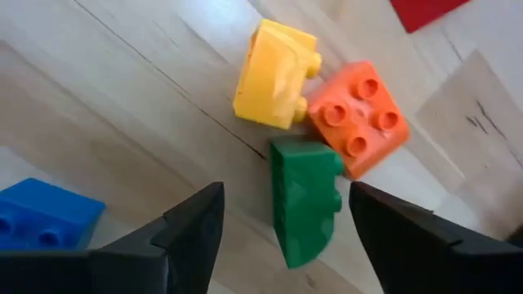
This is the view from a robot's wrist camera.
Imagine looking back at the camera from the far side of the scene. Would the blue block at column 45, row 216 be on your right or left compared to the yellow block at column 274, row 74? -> right
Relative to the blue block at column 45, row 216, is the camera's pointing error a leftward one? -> no
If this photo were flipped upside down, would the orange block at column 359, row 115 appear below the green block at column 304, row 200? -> yes
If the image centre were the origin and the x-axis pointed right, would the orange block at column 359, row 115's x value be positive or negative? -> positive
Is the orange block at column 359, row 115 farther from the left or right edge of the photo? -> left
